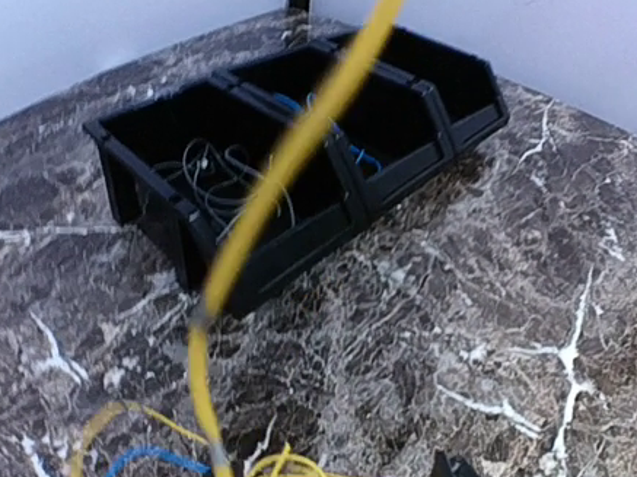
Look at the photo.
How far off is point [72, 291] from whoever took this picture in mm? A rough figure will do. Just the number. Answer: 317
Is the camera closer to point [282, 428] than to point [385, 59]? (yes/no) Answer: Yes.
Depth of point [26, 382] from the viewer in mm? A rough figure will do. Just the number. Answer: 262
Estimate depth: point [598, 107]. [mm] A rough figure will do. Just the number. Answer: 641
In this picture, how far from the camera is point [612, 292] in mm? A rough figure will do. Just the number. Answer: 348
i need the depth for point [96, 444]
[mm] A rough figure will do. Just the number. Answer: 241
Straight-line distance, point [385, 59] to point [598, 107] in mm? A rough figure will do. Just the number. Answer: 352
